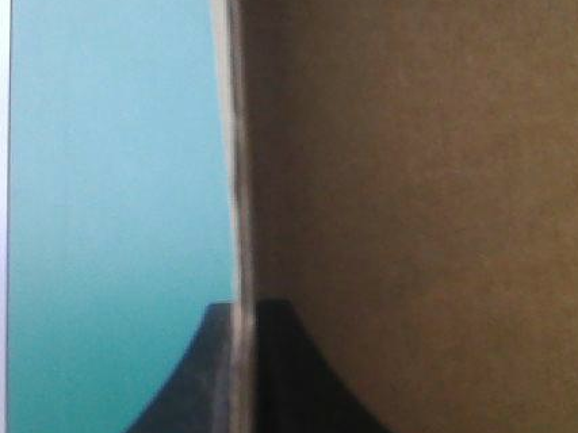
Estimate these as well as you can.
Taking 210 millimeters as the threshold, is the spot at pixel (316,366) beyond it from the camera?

No

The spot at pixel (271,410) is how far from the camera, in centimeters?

Approx. 8.8 centimeters

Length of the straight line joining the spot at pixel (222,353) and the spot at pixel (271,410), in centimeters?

Approx. 1.2 centimeters

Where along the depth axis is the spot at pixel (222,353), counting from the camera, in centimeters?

Approx. 9.6 centimeters

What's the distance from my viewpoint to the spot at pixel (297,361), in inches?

Approx. 3.7 inches

